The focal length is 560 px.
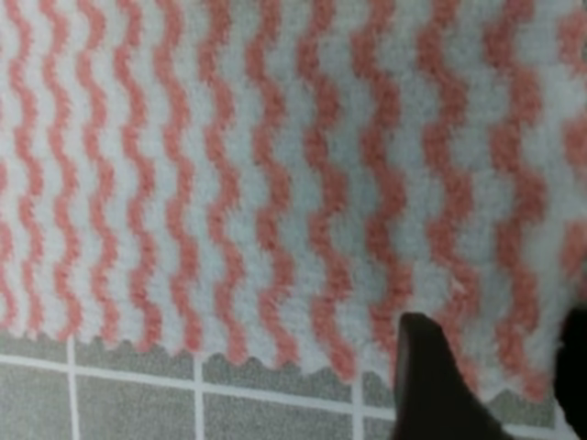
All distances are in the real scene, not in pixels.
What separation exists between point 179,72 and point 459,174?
0.080 m

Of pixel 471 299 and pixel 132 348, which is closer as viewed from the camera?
pixel 471 299

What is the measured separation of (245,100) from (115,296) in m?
0.071

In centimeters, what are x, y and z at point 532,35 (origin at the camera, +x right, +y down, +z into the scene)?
(5.4, -4.3, 12.2)

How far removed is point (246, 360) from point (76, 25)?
0.360 ft

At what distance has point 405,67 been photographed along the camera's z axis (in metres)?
0.132

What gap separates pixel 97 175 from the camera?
0.547 feet

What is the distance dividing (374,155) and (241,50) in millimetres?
45

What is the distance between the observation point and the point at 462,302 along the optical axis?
13.3 centimetres

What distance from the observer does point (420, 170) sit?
134mm

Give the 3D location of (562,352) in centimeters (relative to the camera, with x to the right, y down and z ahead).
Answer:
(6.3, 2.6, 12.6)

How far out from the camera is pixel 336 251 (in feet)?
0.470

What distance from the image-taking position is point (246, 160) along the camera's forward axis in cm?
15.0

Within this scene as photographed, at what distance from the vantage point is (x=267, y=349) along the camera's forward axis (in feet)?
0.499

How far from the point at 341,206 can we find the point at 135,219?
2.44 inches

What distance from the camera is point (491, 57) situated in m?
0.125

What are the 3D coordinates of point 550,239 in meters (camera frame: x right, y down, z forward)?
(0.059, 0.001, 0.124)

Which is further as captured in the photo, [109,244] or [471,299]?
[109,244]

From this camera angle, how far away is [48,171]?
0.571ft

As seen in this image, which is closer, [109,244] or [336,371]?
[336,371]

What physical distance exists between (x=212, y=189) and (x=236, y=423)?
6.7 centimetres
